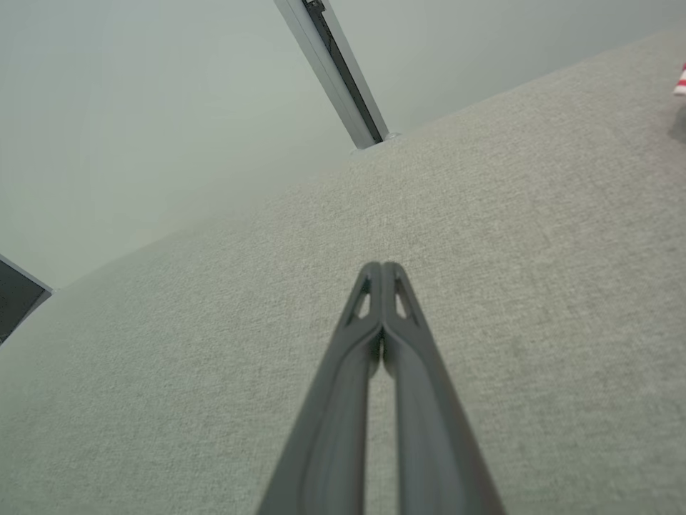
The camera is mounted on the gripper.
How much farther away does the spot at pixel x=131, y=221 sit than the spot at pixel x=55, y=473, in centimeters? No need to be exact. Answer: 63cm.
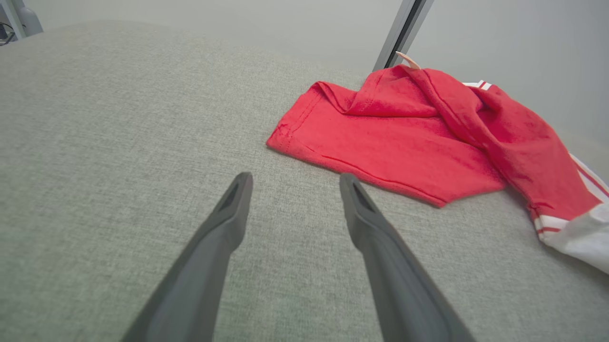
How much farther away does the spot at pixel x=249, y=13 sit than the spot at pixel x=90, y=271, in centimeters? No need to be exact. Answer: 48cm.
